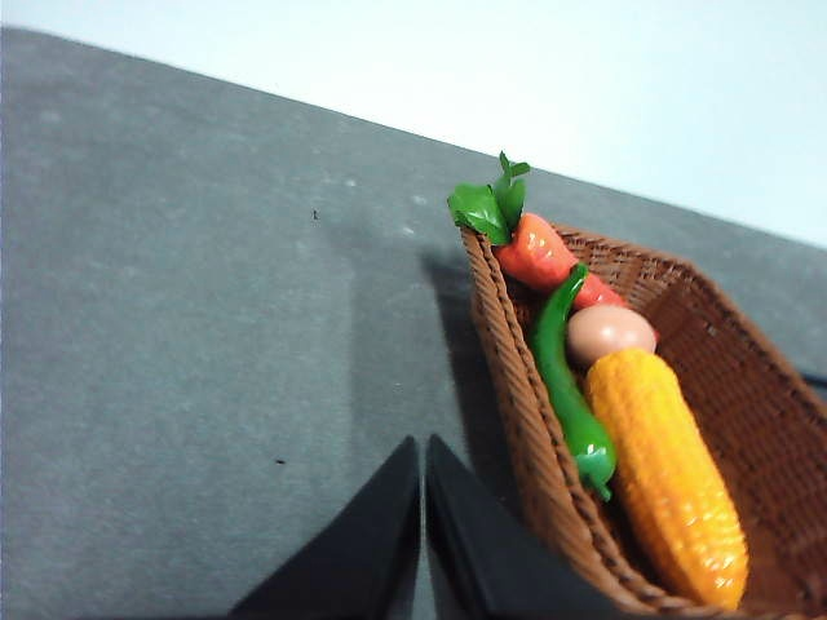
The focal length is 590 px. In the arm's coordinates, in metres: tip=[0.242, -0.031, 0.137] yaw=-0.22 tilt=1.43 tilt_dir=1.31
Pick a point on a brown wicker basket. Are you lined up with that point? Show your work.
Brown wicker basket: pixel (517, 388)
Spot straight below the gripper: below the picture
Gap right in the picture ≈ 0.060 m
Gap up in the picture ≈ 0.117 m
Picture right, in the arm's axes = (cos(yaw), sin(yaw)) = (cos(-0.22), sin(-0.22)) = (0.976, -0.218)
Picture up, in the arm's axes = (-sin(yaw), cos(yaw)) = (0.218, 0.976)
Move = gap right × picture right + gap up × picture up = 0.060 × (0.976, -0.218) + 0.117 × (0.218, 0.976) = (0.084, 0.101) m
Goal = tip + move = (0.242, -0.031) + (0.084, 0.101) = (0.326, 0.070) m
Distance to move = √(0.084² + 0.101²) = 0.131 m
Lined up (within 0.02 m)? 0.131 ≥ 0.02, so no
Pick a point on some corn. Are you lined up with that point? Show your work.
Corn: pixel (671, 477)
Spot straight below the gripper: below the picture
Gap right in the picture ≈ 0.133 m
Gap up in the picture ≈ 0.097 m
Picture right, in the arm's axes = (cos(yaw), sin(yaw)) = (cos(-0.22), sin(-0.22)) = (0.976, -0.218)
Picture up, in the arm's axes = (-sin(yaw), cos(yaw)) = (0.218, 0.976)
Move = gap right × picture right + gap up × picture up = 0.133 × (0.976, -0.218) + 0.097 × (0.218, 0.976) = (0.151, 0.066) m
Goal = tip + move = (0.242, -0.031) + (0.151, 0.066) = (0.393, 0.035) m
Distance to move = √(0.151² + 0.066²) = 0.165 m
Lined up (within 0.02 m)? 0.165 ≥ 0.02, so no
